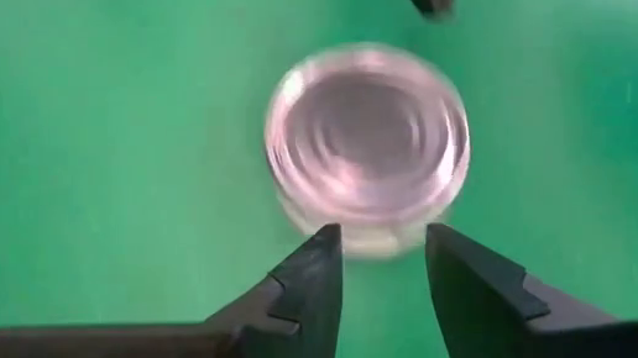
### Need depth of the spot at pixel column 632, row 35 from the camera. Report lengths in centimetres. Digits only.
22.1

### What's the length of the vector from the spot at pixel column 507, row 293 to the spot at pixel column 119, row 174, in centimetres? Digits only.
18.6

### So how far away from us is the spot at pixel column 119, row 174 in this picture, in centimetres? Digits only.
19.9

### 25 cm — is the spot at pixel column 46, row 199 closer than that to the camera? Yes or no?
Yes

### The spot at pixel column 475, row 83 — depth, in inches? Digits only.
8.3

